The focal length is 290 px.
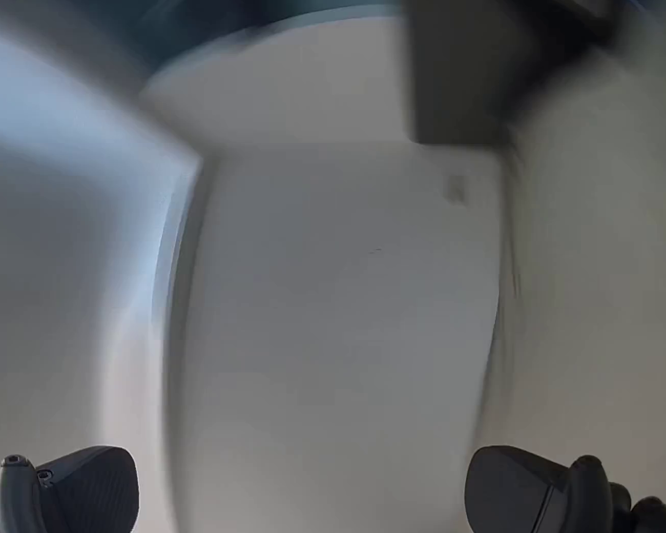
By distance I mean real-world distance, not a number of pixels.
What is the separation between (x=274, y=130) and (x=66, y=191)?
132.1 cm

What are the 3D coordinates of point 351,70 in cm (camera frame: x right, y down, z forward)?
(10.4, -89.3, 114.9)

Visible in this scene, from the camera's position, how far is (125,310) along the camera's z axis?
63.50 inches

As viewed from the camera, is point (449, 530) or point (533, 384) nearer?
point (533, 384)

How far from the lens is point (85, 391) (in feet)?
4.18

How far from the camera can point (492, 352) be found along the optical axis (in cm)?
119.3

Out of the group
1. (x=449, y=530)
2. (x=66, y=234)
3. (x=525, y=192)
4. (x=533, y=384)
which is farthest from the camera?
(x=66, y=234)

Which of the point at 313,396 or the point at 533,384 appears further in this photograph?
the point at 313,396

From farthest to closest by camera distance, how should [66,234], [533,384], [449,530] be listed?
[66,234] → [449,530] → [533,384]

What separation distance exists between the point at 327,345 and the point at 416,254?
0.66 metres

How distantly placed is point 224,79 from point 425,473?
226.2cm

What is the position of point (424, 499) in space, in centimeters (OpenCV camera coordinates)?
(52.4, 119.2, 115.0)

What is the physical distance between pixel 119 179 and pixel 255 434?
1.85 metres

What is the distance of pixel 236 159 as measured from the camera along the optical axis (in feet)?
6.35

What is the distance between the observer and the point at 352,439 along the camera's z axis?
1339mm

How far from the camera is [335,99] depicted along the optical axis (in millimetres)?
1361

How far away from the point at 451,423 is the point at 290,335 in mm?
974

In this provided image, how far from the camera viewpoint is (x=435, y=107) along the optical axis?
1208 mm

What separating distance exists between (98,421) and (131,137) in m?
1.93

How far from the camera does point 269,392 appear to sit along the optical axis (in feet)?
5.01

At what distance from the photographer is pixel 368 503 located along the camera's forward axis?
1228 mm

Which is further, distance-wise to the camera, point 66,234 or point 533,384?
point 66,234

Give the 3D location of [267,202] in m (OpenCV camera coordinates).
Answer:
(-0.401, -0.407, 1.775)
